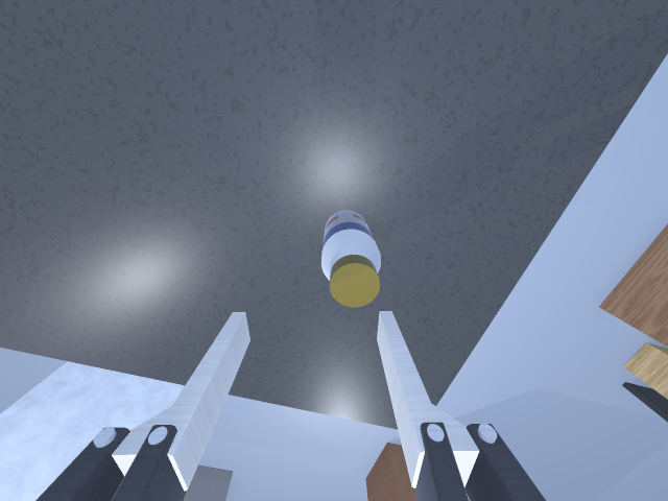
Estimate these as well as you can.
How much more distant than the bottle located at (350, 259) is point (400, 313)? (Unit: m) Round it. roughly 0.14 m
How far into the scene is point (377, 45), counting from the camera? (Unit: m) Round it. roughly 0.19 m
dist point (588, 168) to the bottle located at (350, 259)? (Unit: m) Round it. roughly 0.25 m
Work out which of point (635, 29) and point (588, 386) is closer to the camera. point (635, 29)
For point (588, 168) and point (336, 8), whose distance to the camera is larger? point (588, 168)
